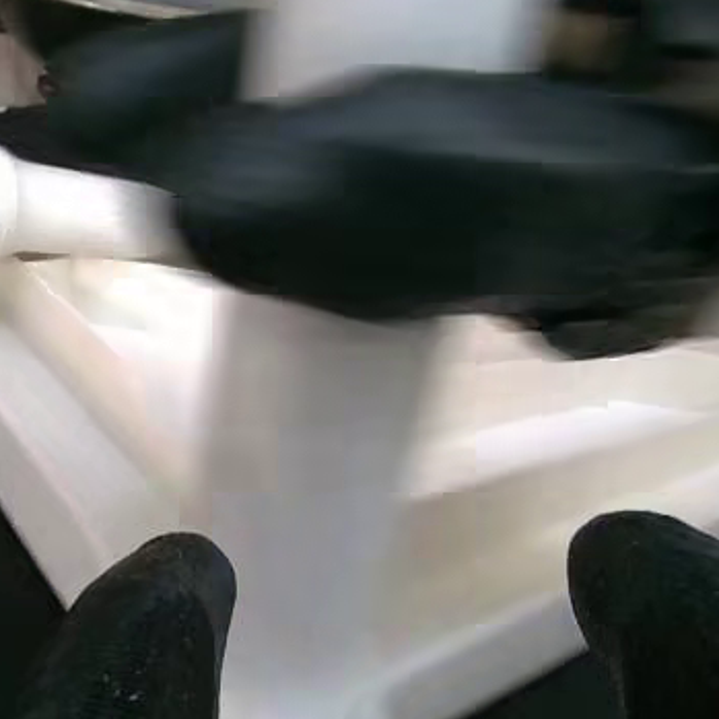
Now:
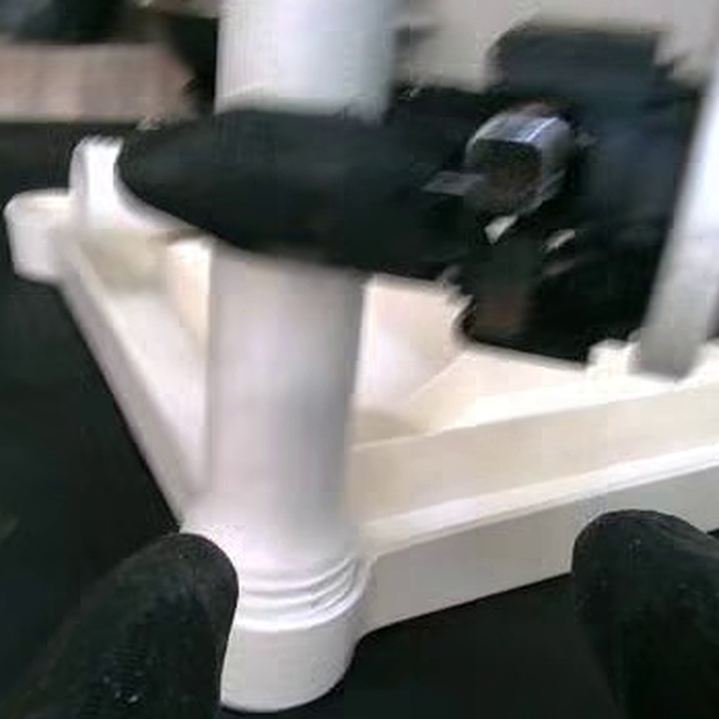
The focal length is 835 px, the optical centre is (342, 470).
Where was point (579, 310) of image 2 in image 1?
moved
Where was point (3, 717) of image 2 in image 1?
on the gripper
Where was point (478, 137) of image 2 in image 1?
moved
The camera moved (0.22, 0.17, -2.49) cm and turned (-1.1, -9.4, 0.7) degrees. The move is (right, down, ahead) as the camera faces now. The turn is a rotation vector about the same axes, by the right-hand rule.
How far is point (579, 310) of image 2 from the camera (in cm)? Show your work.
In image 1: it moved, so can't triangulate
Depth ≈ 14.3 cm
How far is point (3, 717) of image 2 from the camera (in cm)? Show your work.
In image 1: it moves with the camera, so can't triangulate
Depth ≈ 6.6 cm
